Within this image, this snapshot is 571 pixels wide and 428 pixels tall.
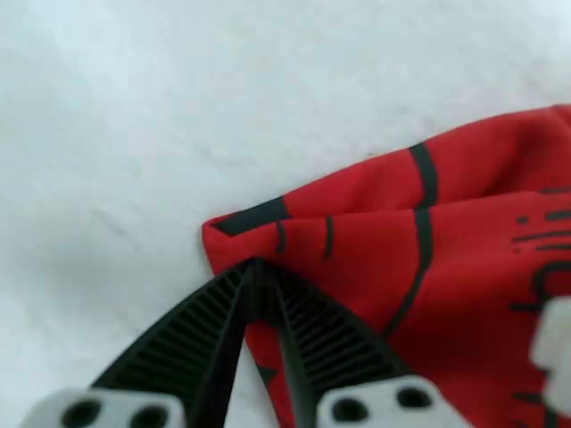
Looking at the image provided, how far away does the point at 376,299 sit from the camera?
12.2cm

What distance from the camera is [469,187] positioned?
0.113m

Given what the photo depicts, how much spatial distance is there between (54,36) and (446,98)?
10.4 cm

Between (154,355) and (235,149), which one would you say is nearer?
(154,355)

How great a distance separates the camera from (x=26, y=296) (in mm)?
129

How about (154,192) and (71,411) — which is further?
(154,192)

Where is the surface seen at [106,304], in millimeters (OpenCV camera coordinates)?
(-54, 31, 131)

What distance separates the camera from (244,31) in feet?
0.342

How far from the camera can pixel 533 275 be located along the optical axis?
0.349 feet

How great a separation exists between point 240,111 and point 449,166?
0.060m

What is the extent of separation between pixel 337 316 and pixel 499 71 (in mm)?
78

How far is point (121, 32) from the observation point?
104 millimetres

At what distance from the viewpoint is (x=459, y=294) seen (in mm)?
113

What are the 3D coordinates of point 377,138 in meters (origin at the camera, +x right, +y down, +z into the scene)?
(0.029, -0.020, 0.116)

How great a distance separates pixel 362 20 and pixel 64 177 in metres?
0.092

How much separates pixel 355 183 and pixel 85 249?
0.275 ft

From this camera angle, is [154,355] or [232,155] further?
[232,155]

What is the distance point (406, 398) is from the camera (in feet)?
0.259

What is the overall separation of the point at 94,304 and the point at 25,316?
23 mm

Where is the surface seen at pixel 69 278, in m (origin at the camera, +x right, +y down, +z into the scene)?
(-0.065, 0.022, 0.128)

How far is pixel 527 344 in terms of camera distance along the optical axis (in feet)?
0.377
